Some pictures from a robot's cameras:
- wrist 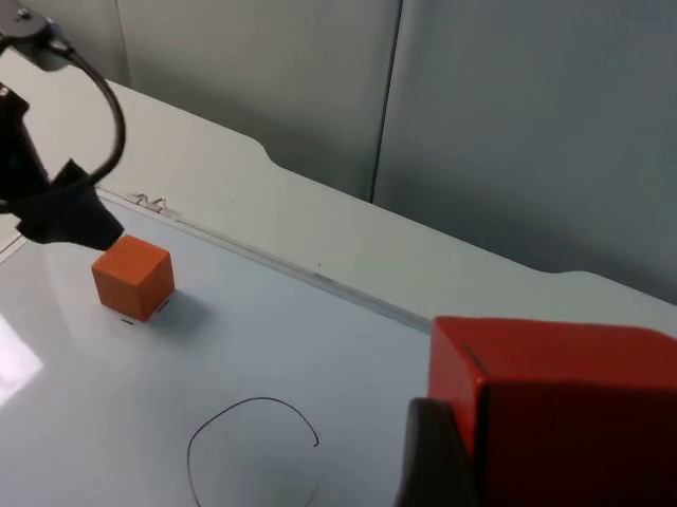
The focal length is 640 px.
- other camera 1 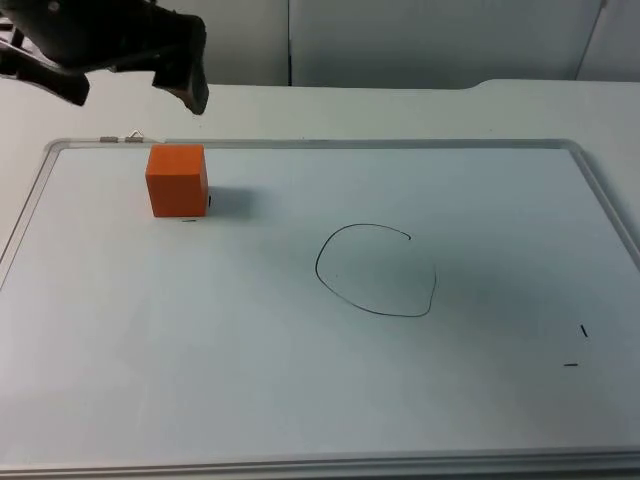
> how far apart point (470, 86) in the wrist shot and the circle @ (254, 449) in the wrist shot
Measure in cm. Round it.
roughly 42 centimeters
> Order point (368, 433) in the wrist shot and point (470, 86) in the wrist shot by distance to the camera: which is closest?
Point (368, 433) in the wrist shot, it seems.
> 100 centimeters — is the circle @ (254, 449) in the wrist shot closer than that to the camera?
Yes
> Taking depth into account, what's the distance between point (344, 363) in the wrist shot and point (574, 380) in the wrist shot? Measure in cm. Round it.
Approximately 50 centimeters.
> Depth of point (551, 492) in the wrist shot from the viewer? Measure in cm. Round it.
I'd say 10 centimeters.
